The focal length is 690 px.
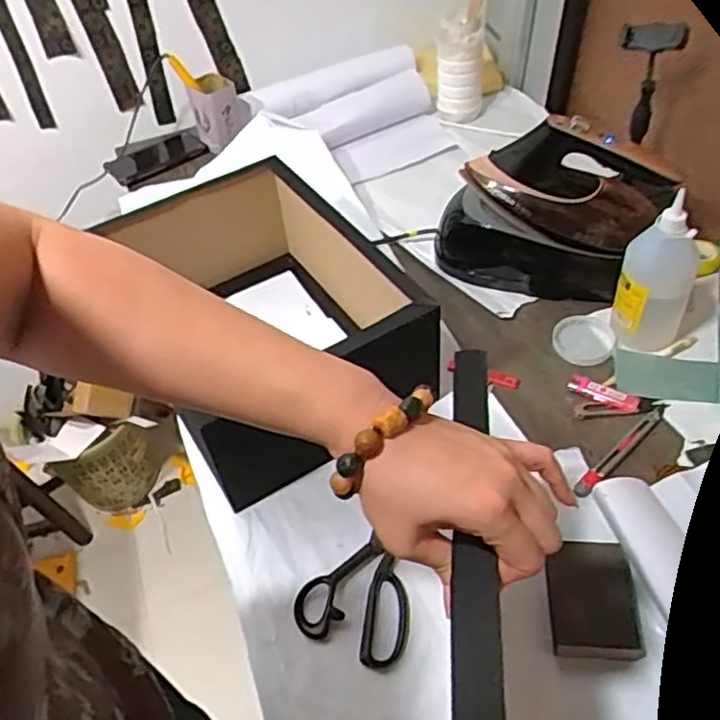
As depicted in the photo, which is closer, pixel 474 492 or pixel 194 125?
pixel 474 492

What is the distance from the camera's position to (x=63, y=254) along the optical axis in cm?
37.4

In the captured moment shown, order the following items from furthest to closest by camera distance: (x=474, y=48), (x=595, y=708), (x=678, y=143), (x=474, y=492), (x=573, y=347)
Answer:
(x=474, y=48), (x=678, y=143), (x=573, y=347), (x=595, y=708), (x=474, y=492)

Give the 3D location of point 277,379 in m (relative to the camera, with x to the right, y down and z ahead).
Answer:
(-0.045, 0.011, 0.377)

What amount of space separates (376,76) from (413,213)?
335 mm

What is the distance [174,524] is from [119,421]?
0.315 metres

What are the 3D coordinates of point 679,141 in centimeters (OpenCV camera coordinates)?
(43.0, -29.4, 93.4)

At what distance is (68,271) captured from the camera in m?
0.373

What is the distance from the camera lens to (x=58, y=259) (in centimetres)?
37.4

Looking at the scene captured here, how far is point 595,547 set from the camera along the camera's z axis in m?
0.638

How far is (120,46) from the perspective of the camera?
1.214m

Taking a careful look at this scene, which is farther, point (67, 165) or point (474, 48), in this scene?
point (67, 165)

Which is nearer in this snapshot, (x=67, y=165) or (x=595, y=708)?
(x=595, y=708)

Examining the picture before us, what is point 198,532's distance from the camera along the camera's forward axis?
62.50 inches

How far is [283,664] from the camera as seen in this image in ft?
2.012

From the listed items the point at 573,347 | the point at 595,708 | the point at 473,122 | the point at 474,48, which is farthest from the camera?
the point at 473,122

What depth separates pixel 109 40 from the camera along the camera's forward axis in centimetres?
119.9

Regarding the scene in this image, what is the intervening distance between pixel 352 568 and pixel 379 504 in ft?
1.037

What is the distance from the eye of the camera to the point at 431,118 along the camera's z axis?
122.0cm

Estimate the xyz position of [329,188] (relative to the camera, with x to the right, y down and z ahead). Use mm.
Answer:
(-47, -265, 1071)

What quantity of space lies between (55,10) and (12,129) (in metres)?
0.220

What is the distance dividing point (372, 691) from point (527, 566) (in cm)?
29.7

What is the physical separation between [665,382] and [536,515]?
18.77 inches
